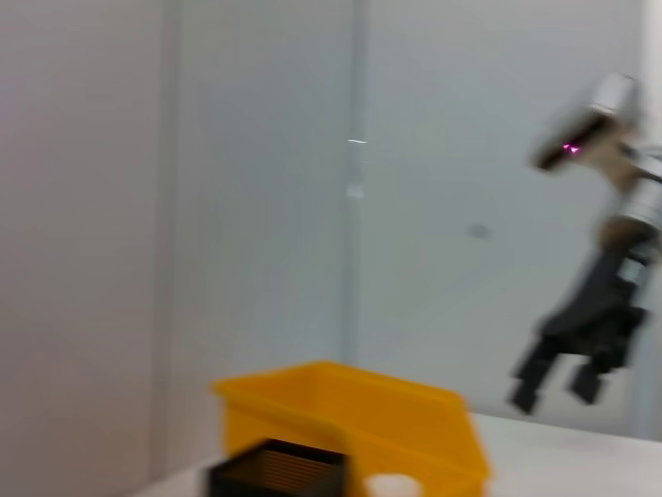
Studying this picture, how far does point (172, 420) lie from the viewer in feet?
2.250

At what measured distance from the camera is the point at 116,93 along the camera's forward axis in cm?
61.0

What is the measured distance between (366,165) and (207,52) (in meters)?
0.365

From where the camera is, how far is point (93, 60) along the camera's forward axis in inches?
23.10

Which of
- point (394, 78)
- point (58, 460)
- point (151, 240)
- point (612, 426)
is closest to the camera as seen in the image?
point (58, 460)

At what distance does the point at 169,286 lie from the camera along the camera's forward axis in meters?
0.676

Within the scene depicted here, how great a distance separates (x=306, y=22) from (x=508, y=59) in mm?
291

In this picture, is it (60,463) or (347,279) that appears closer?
(60,463)

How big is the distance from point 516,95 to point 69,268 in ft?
2.117

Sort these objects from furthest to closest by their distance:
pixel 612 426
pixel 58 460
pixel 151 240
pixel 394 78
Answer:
pixel 394 78, pixel 612 426, pixel 151 240, pixel 58 460

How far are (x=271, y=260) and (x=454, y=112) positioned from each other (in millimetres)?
360

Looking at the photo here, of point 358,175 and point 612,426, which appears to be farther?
point 358,175

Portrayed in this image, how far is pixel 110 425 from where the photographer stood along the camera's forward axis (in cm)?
61.6

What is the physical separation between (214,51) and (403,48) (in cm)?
36.5

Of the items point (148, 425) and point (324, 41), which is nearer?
point (148, 425)

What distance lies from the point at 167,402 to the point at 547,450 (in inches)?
17.57

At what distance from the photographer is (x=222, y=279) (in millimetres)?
750

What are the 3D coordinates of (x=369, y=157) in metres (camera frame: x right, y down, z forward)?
(0.073, -0.150, 1.006)

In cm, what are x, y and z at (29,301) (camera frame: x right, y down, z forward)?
(-25.0, 4.3, 54.0)

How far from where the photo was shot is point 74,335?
57.9cm

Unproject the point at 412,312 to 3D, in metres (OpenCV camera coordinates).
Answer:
(0.137, 0.094, 0.975)

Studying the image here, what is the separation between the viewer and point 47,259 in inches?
21.74

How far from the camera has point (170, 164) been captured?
2.206 ft
